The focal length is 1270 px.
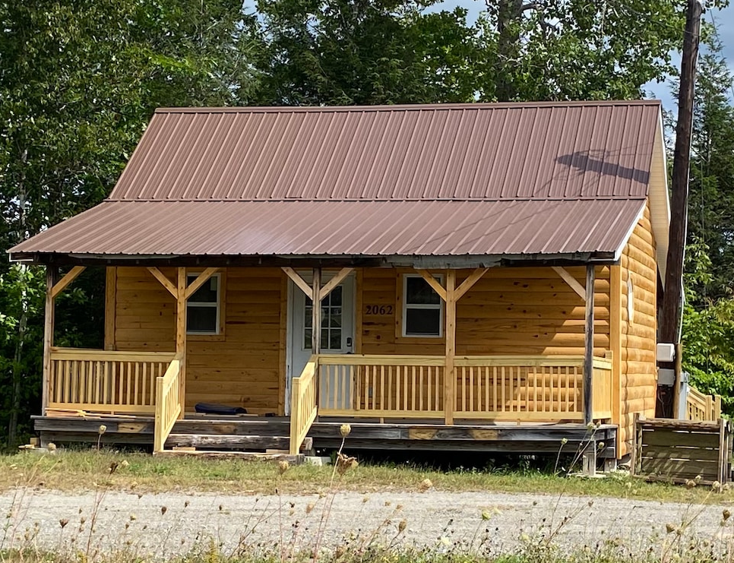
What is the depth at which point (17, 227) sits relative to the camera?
81.9 ft

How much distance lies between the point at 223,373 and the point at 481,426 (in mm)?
4848

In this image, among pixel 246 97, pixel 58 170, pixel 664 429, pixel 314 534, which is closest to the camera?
pixel 314 534

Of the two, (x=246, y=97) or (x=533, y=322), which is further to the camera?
(x=246, y=97)

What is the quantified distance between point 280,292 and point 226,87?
14.1m

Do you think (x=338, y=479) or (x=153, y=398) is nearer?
(x=338, y=479)

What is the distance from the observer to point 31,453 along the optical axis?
17400 mm

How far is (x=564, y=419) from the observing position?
669 inches

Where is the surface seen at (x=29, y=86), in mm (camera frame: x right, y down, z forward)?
(-6416, -3695, 23922)

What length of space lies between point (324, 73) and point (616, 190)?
54.1 feet

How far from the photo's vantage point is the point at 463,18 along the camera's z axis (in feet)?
122

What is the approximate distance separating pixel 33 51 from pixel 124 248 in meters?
7.68

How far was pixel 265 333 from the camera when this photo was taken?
1990cm

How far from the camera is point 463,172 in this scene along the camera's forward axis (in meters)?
20.9

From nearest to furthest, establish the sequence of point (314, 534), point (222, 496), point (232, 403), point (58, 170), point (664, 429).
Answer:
point (314, 534) → point (222, 496) → point (664, 429) → point (232, 403) → point (58, 170)

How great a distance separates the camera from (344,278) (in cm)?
1917

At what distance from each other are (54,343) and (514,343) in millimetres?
8941

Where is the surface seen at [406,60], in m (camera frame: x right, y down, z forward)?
(1.11, -6.16, 35.20)

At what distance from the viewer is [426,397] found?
1780 cm

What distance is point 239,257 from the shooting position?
17.3 m

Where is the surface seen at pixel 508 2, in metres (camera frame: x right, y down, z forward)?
(3.97, -7.82, 35.46)

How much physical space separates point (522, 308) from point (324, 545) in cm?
1012
